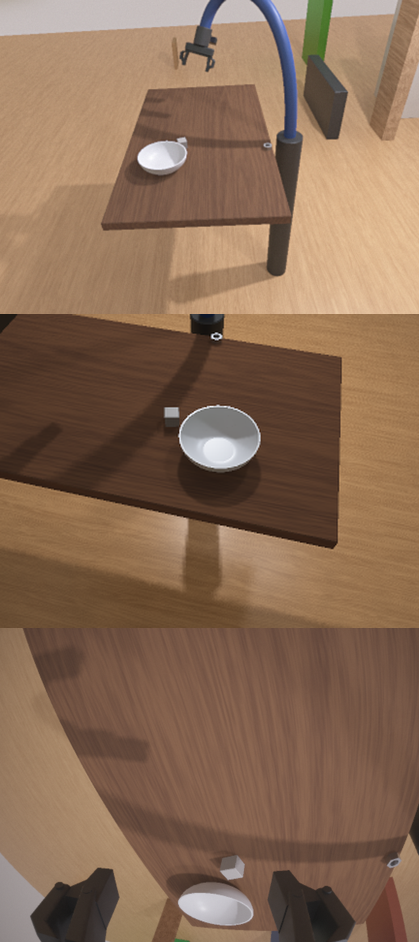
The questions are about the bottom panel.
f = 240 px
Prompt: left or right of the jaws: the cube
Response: right

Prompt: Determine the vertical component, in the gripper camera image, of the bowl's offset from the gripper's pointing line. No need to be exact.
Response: down by 32 cm

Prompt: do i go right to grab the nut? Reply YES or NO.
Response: YES

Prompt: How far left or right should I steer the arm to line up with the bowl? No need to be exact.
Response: right by 4 cm

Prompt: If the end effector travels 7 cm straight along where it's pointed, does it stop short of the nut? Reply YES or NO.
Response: YES

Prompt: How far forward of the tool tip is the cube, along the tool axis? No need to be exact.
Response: 22 cm

